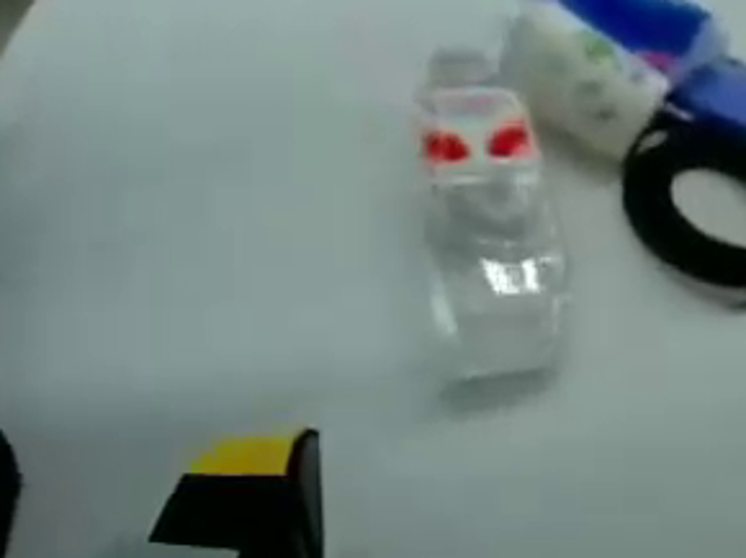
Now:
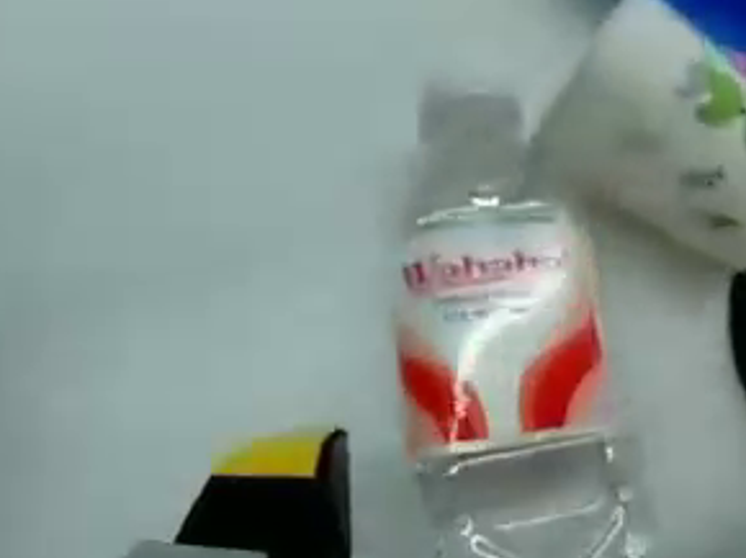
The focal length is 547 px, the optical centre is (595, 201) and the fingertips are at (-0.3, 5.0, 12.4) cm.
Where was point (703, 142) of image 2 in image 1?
[589, 67]
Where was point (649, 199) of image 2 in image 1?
[560, 105]
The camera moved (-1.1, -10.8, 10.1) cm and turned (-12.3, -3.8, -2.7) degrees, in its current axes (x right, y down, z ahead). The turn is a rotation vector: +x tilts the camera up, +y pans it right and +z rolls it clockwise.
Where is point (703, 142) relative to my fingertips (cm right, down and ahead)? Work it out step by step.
Same point in image 1: (589, 67)
Lens distortion: small
Without the rotation = (589, 67) rotated by (12.3, 3.8, 2.7) degrees = (636, -66)
Parallax in y = -66 - 142 = -208 px
Pixels from centre = -66 - 201 = -267 px
Depth = (focal length * move down - pixels from centre * move ahead) / parallax = (547 * (-10.8) - (-267) * 10.1) / (-208) = (-5907.6 - (-2696.7)) / (-208) = -3210.9 / (-208) = 15.4 cm
Right of the camera = (x - centre x) * depth / focal length = (703 - 595) * 15.4 / 547 = 3.0 cm
Down from the camera = (y - centre y) * depth / focal length = (142 - 201) * 15.4 / 547 = -1.7 cm
From the fingertips = (right, down, depth) - fingertips = (3.0, -1.7, 15.4) - (-0.3, 5.0, 12.4) = (3.3, -6.7, 3.0) cm
Is that point where the fingertips would close? no
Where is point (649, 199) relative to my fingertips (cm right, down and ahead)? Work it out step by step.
Same point in image 1: (560, 105)
Lens distortion: small
Without the rotation = (560, 105) rotated by (12.3, 3.8, 2.7) degrees = (603, -23)
Parallax in y = -23 - 199 = -222 px
Pixels from centre = -23 - 201 = -224 px
Depth = (focal length * move down - pixels from centre * move ahead) / parallax = (547 * (-10.8) - (-224) * 10.1) / (-222) = (-5907.6 - (-2262.4)) / (-222) = -3645.2 / (-222) = 16.4 cm
Right of the camera = (x - centre x) * depth / focal length = (649 - 595) * 16.4 / 547 = 1.6 cm
Down from the camera = (y - centre y) * depth / focal length = (199 - 201) * 16.4 / 547 = -0.1 cm
From the fingertips = (right, down, depth) - fingertips = (1.6, -0.1, 16.4) - (-0.3, 5.0, 12.4) = (1.9, -5.1, 4.0) cm
Is that point where the fingertips would close? no
